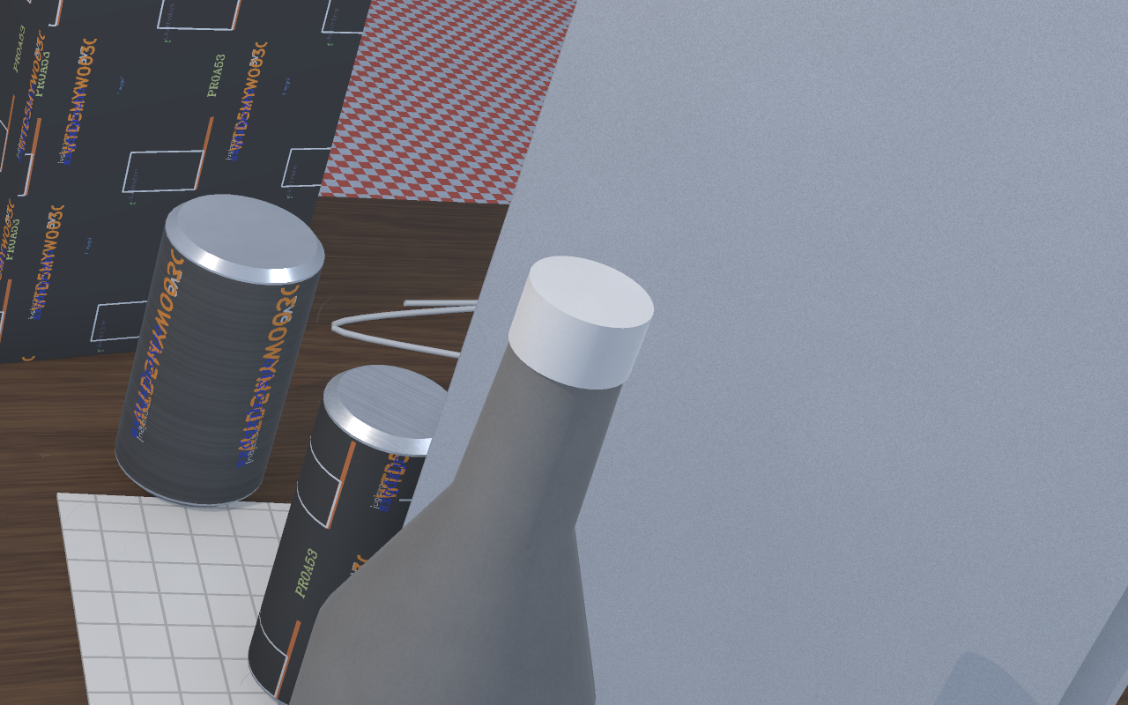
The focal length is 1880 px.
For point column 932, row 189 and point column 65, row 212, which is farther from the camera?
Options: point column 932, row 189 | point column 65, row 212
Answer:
point column 65, row 212
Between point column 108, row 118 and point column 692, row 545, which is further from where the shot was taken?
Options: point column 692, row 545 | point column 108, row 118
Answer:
point column 108, row 118
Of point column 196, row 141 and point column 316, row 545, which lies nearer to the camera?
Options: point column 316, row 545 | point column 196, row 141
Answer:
point column 316, row 545
